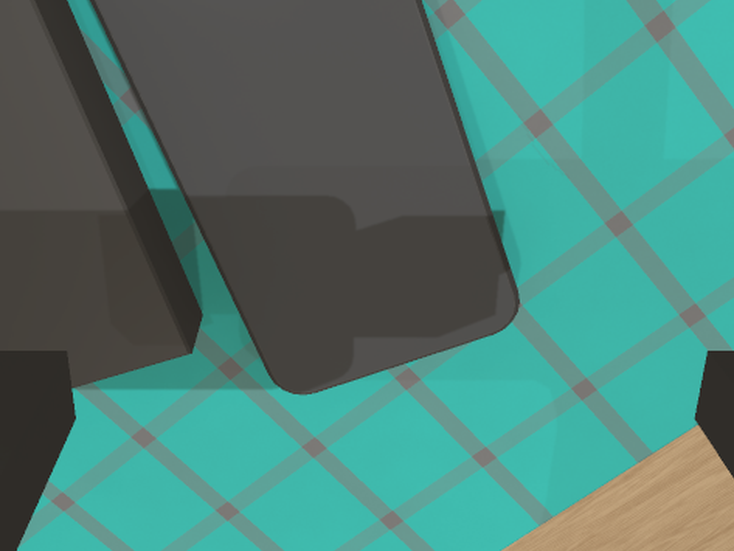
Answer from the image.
### Estimate how far from the lens the phone near (306, 135) is. I need it in mm.
238 millimeters.

### Of the spot at (613, 387) and the spot at (152, 13), which has the smaller depth?
The spot at (152, 13).

### the spot at (463, 419) or the spot at (638, 536) nearer to camera
The spot at (463, 419).

### Work out how far the spot at (638, 536) is from the phone near (306, 135). I need it in mm.
1204 millimeters.

### How far away from the viewer does the spot at (466, 70) sit (mm)?
241 millimeters.

### Could you estimate how far the spot at (351, 115) is from the camera (mm)?
236 millimeters.

### Say the depth of the spot at (317, 523). I need it in mm.
299 millimeters.

